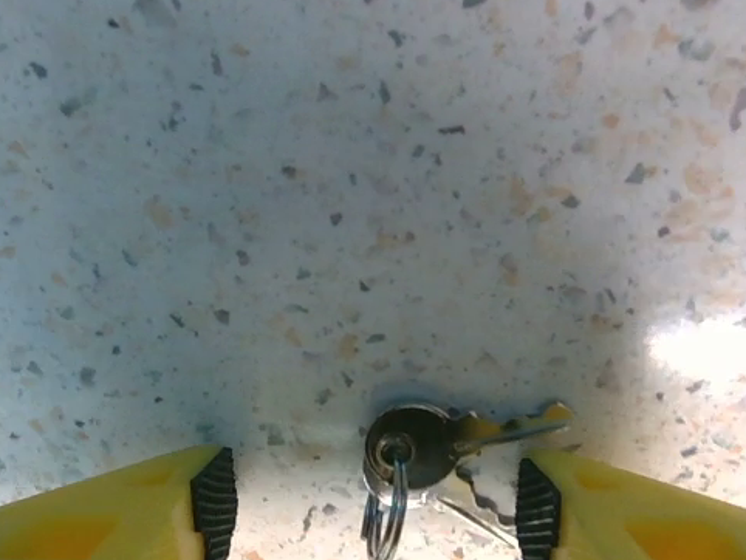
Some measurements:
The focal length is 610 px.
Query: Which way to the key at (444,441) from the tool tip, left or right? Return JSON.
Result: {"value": "right"}
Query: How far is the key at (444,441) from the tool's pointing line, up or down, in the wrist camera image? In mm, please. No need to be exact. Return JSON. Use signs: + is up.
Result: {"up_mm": 9}
